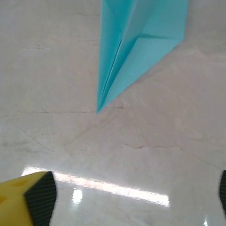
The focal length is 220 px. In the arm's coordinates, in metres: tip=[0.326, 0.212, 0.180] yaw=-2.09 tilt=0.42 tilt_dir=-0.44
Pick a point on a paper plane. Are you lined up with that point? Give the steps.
Paper plane: pixel (139, 29)
Where the gripper would land: (141, 124)
Error right in the picture: about -0.001 m
Error up in the picture: about 0.114 m
Picture right, in the arm's axes = (cos(yaw), sin(yaw)) = (cos(-2.09), sin(-2.09)) = (-0.496, -0.868)
Picture up, in the arm's axes = (-sin(yaw), cos(yaw)) = (0.868, -0.496)
Move = error right * picture right + error up * picture up = -0.001 * (-0.496, -0.868) + 0.114 * (0.868, -0.496) = (0.099, -0.056) m
Target = tip + move = (0.326, 0.212) + (0.099, -0.056) = (0.425, 0.156) m
Distance to move = sqrt(0.099^2 + (-0.056)^2) = 0.114 m
Lined up (within 0.02 m)? 0.114 >= 0.02, so no
